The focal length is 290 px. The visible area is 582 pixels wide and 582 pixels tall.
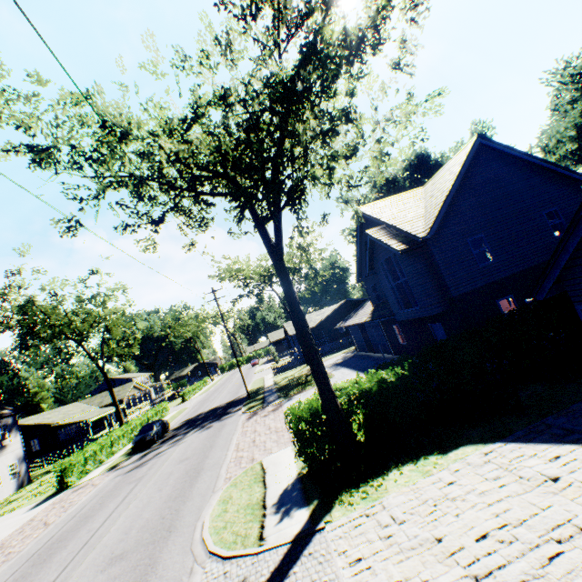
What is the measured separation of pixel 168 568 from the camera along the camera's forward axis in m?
7.77

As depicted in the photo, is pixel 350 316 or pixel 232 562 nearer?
pixel 232 562

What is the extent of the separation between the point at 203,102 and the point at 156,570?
1497cm

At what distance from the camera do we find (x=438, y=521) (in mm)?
6059

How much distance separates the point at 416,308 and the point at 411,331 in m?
4.46

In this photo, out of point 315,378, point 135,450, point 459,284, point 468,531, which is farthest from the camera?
point 135,450

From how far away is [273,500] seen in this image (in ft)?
29.5

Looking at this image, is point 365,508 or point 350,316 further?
point 350,316

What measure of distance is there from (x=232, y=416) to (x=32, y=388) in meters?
66.3

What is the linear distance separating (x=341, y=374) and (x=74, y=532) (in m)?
18.5

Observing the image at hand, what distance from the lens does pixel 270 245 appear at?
36.9ft

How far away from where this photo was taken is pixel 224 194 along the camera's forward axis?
12828mm

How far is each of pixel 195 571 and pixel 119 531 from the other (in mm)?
5951

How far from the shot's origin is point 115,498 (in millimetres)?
14797

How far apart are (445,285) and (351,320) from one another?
50.2 ft

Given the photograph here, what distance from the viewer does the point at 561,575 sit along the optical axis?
14.1 ft

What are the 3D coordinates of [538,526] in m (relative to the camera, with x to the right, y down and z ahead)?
(4.40, 4.17, 5.16)

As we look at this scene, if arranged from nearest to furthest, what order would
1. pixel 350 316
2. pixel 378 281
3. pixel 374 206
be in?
pixel 374 206 < pixel 378 281 < pixel 350 316

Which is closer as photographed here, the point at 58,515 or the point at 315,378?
the point at 315,378

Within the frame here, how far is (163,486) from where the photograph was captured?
1395 cm

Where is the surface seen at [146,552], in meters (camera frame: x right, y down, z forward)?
(-4.44, 8.06, 8.97)

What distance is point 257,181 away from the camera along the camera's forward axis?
14727mm

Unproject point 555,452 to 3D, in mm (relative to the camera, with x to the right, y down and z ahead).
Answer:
(6135, 3748, 6758)
